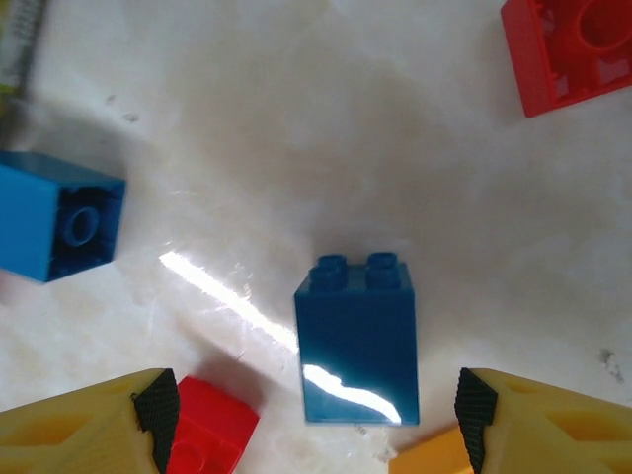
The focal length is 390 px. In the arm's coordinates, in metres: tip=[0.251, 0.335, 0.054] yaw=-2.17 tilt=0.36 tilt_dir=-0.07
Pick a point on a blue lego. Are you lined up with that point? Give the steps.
Blue lego: at (60, 206)
Spot straight below the gripper: (326, 366)
Error right in the picture ~ -0.081 m
Error up in the picture ~ 0.043 m
Picture right, in the arm's axes = (cos(yaw), sin(yaw)) = (cos(-2.17), sin(-2.17)) = (-0.564, -0.826)
Picture up, in the arm's axes = (-sin(yaw), cos(yaw)) = (0.826, -0.564)
Move = error right * picture right + error up * picture up = -0.081 * (-0.564, -0.826) + 0.043 * (0.826, -0.564) = (0.081, 0.043) m
Goal = tip + move = (0.251, 0.335) + (0.081, 0.043) = (0.332, 0.378) m
Length of the move = sqrt(0.081**2 + 0.043**2) = 0.092 m
Lined up (within 0.02 m)? 0.092 >= 0.02, so no
